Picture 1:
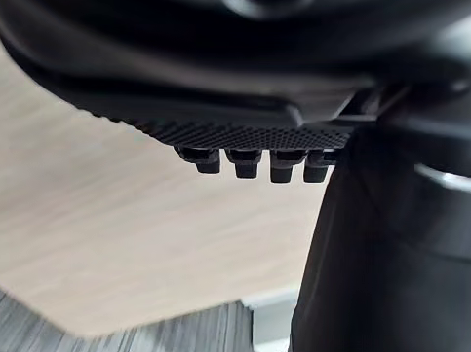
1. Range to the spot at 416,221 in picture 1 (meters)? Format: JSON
{"result_m": 0.04}
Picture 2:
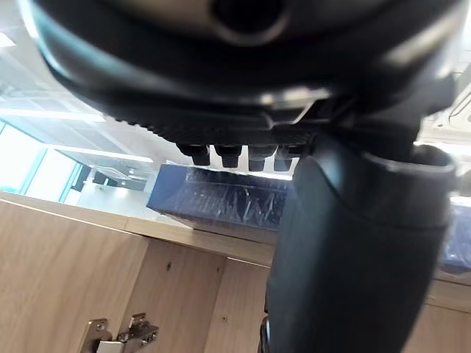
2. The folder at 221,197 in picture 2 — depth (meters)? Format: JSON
{"result_m": 0.17}
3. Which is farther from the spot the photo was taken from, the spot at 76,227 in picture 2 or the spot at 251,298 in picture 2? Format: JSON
{"result": "spot at 251,298 in picture 2"}
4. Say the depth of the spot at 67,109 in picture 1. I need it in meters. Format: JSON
{"result_m": 0.42}
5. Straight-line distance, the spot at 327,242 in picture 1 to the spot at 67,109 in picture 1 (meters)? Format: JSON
{"result_m": 0.45}
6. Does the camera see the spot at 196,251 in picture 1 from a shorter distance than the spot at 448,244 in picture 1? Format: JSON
{"result": false}
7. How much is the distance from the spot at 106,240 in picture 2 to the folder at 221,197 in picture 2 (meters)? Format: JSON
{"result_m": 0.12}
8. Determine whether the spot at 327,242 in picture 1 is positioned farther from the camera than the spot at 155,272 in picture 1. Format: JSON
{"result": false}
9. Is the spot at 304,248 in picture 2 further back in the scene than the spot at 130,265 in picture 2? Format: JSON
{"result": false}
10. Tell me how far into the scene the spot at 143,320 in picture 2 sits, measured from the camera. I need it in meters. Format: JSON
{"result_m": 0.24}
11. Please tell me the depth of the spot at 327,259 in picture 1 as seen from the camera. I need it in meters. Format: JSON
{"result_m": 0.06}
